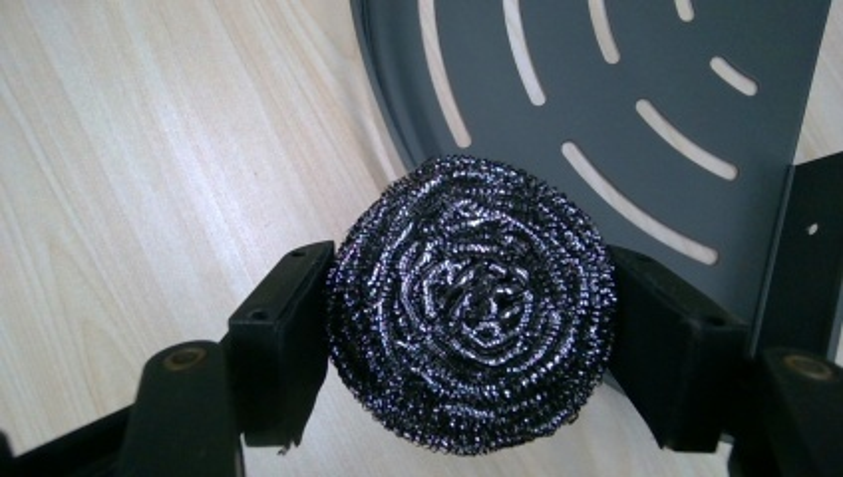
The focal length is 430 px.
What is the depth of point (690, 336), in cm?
6.2
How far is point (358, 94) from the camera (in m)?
0.20
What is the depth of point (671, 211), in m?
0.20
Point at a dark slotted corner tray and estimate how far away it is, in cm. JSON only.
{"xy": [762, 34], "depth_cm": 20.0}
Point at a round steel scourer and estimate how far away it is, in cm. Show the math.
Location: (472, 299)
Opposite edges: (395, 432), (549, 186)
Size in the image = √((549 − 395)² + (432 − 186)²) = 290 px
Actual size ≈ 4.8 cm
Distance from the camera = focal length × actual size / size in the image = 430 × 4.8 / 290 = 7.1 cm
